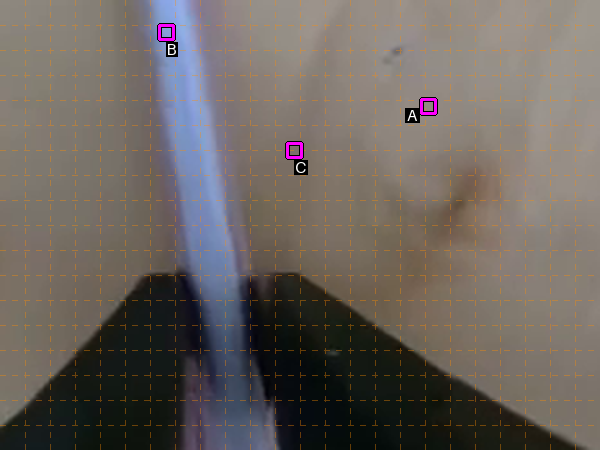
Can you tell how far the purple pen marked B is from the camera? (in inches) 3.9 inches
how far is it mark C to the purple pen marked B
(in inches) 0.8 inches
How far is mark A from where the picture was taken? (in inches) 4.1 inches
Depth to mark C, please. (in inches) 4.1 inches
